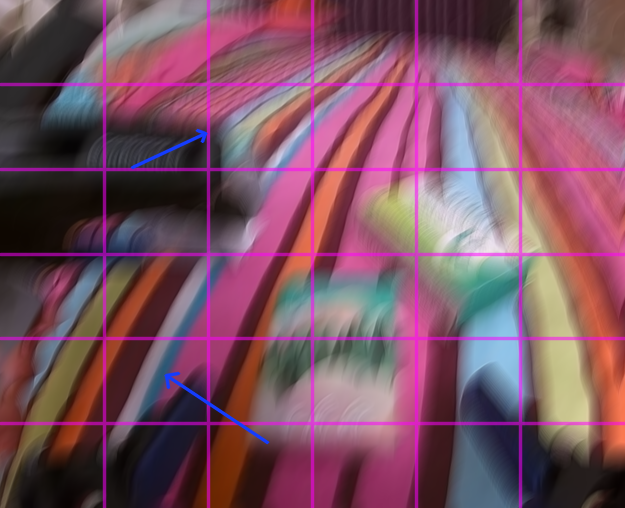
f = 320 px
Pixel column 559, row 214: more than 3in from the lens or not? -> yes
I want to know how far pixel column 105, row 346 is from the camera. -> It's roughly 6.1in from the lens.
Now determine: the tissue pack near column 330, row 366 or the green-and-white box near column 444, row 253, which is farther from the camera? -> The green-and-white box is further away.
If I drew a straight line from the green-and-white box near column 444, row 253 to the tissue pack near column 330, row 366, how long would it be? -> 2.8in
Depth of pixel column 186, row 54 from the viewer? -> 23.1in or so.
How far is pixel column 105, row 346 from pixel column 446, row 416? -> Close to 7.4in.
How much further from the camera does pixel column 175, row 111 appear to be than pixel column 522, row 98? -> About 3.9in further away.
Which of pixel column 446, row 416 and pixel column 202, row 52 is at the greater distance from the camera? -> Farther: pixel column 202, row 52
